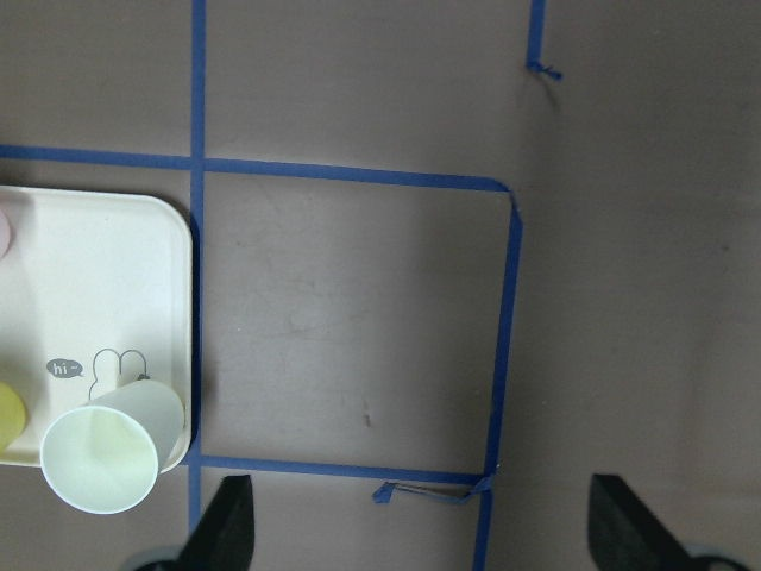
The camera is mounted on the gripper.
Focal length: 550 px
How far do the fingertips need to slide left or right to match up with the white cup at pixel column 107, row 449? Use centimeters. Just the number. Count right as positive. -22.6
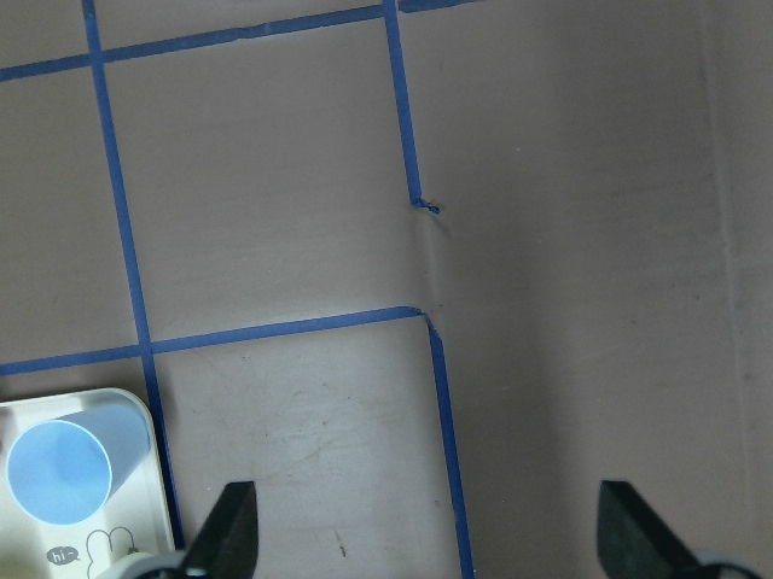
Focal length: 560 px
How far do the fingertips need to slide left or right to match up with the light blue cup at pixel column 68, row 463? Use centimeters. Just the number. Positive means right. -27.0
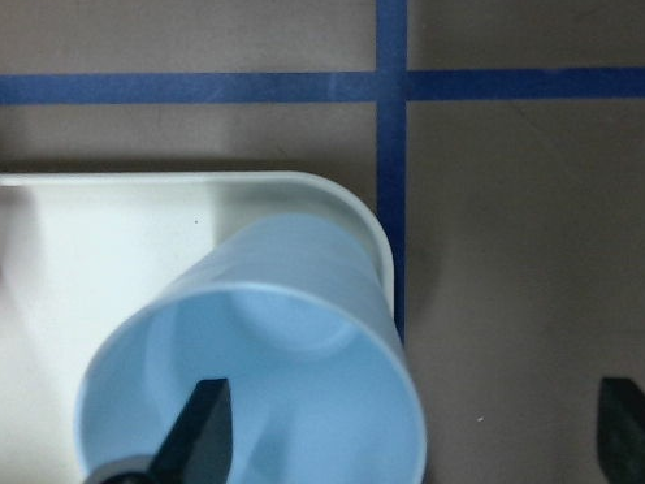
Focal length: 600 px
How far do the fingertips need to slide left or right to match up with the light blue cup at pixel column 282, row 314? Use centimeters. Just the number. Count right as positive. -4.5
